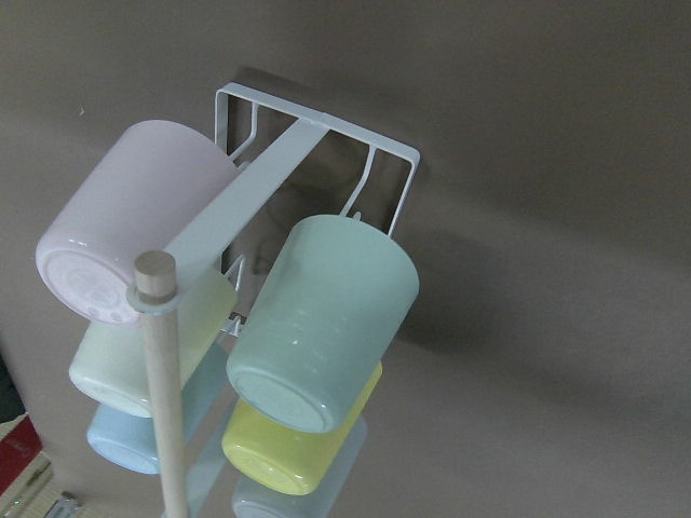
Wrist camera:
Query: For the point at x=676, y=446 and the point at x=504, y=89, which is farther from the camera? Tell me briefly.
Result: The point at x=676, y=446 is farther.
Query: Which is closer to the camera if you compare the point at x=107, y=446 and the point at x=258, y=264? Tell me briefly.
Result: The point at x=107, y=446.
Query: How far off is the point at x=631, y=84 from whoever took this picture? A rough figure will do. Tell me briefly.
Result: 10 in or so.
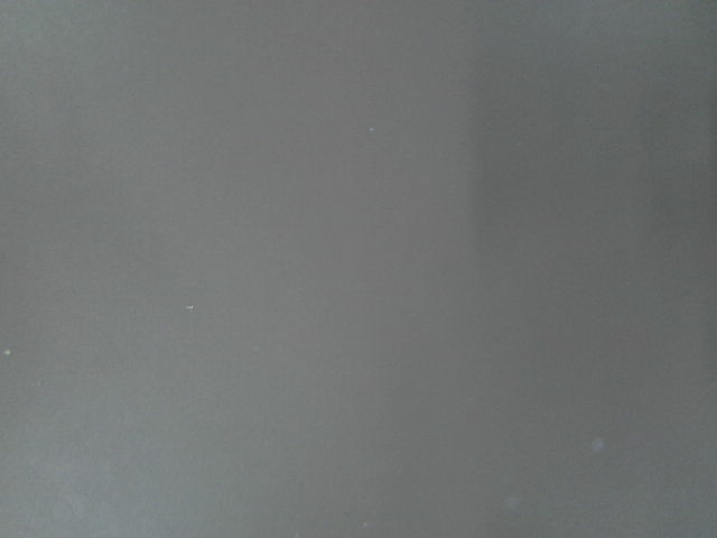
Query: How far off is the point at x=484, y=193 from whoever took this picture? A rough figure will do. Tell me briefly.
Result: 12 in or so.
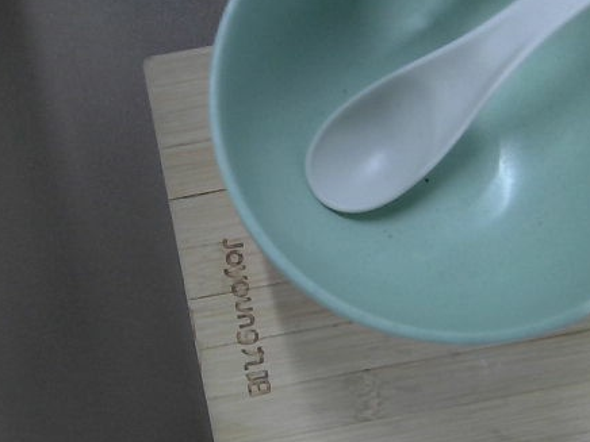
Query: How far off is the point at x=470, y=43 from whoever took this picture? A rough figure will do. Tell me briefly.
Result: 8 in or so.
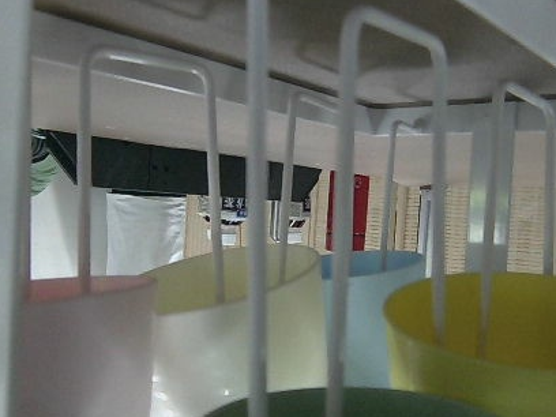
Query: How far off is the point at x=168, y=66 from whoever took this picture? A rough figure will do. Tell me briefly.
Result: 8 in or so.
